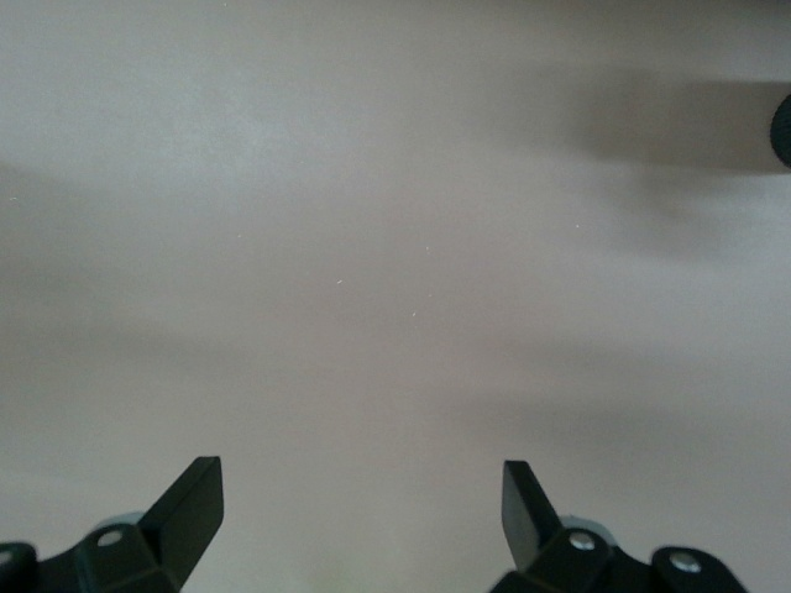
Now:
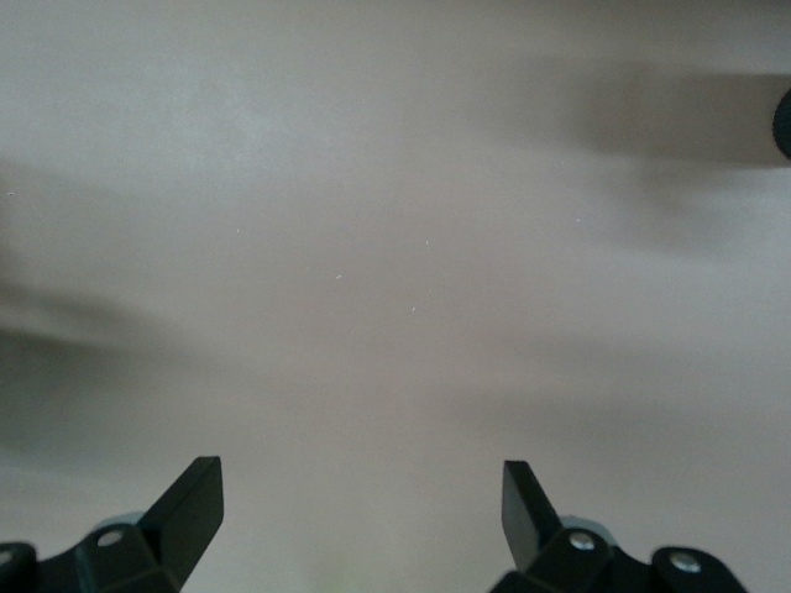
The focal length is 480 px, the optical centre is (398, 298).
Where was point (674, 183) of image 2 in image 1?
[673, 189]
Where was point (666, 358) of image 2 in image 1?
[665, 363]
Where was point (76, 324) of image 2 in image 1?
[78, 329]
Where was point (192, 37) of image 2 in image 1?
[194, 43]
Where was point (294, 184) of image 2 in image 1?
[296, 190]
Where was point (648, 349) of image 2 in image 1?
[647, 353]
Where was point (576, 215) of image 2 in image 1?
[576, 221]
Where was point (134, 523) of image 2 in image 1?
on the gripper
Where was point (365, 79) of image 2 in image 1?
[367, 86]
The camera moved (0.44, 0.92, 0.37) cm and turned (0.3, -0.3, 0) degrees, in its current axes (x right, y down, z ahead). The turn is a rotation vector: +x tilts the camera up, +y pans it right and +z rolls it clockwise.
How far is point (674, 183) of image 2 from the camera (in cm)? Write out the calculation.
Same point in image 1: (673, 189)
Lens distortion: small
With the camera's turn undone = (673, 189) rotated by (-0.3, 0.3, 0) degrees = (676, 191)
Disparity in y = 191 - 183 = 8 px, too small to triangulate
Estimated depth ≈ 52.8 cm
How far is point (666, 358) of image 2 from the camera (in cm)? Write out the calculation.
Same point in image 1: (665, 363)
Lens distortion: small
With the camera's turn undone = (665, 363) rotated by (-0.3, 0.3, 0) degrees = (668, 366)
Disparity in y = 366 - 358 = 8 px, too small to triangulate
Estimated depth ≈ 56.4 cm
